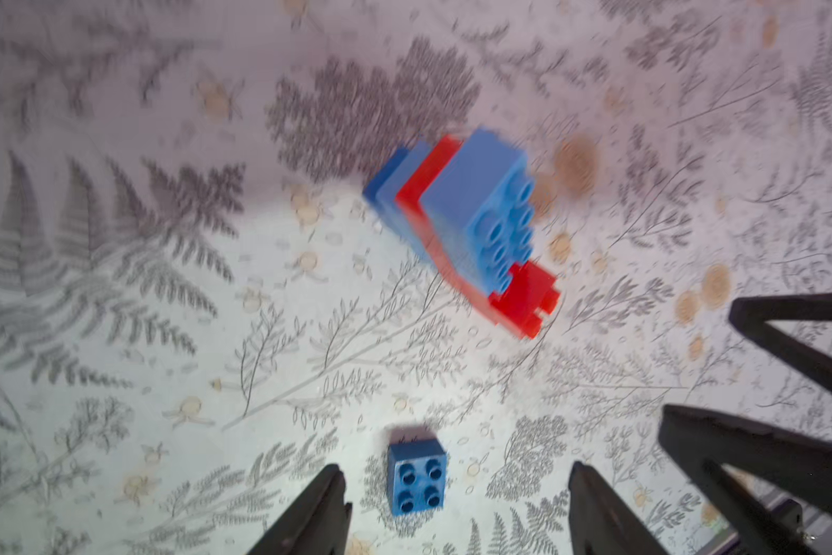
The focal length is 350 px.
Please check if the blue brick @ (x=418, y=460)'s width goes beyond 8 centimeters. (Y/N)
N

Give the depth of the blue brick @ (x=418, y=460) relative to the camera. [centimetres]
From the lens, the blue brick @ (x=418, y=460) is about 20.5 centimeters away.

